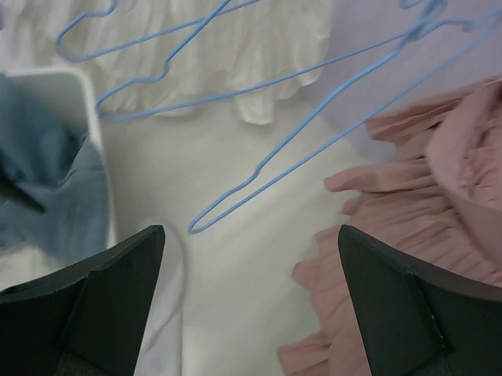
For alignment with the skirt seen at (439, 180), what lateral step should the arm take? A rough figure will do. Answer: right 15 centimeters
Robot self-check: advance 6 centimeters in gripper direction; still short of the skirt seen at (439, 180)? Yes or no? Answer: yes
